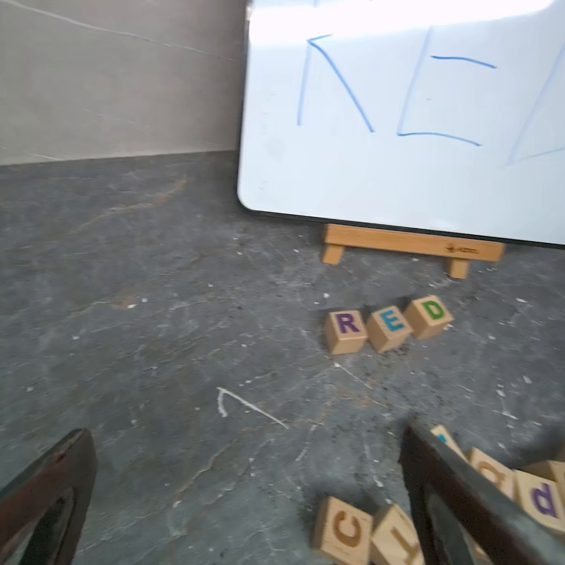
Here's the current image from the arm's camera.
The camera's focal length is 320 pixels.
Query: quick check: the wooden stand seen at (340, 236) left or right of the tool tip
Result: Right.
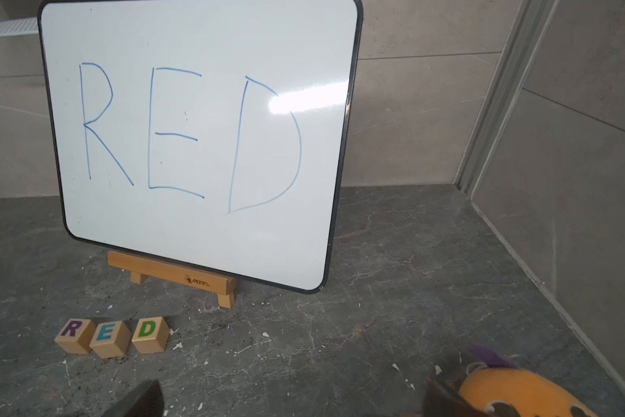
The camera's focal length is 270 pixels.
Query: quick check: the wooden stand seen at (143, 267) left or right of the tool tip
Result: Left.
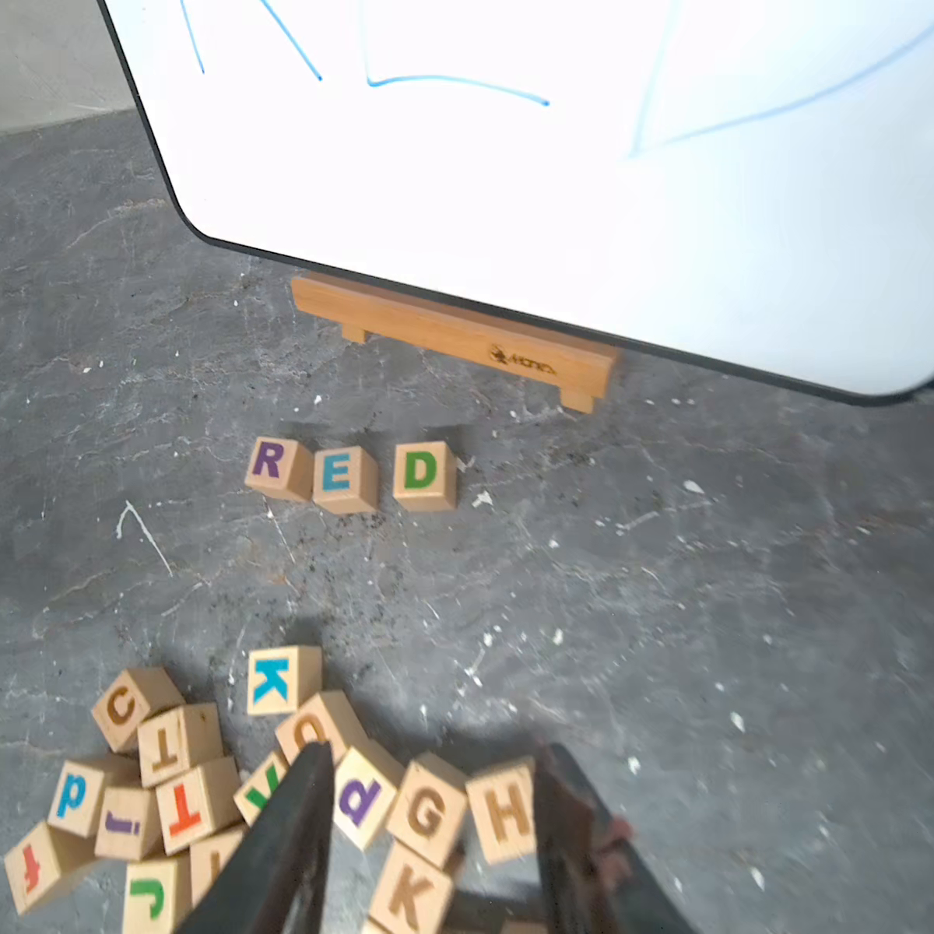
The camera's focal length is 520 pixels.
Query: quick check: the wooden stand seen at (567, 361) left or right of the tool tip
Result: Right.
